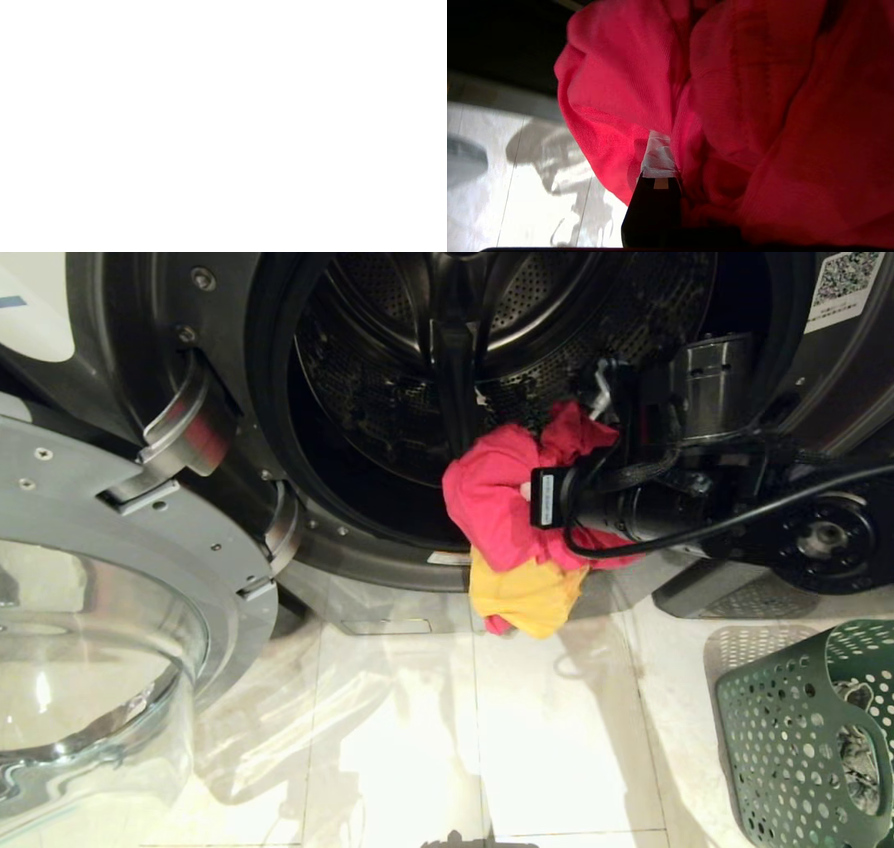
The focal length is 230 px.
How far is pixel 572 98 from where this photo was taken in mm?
109

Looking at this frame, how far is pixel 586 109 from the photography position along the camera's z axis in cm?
11.3
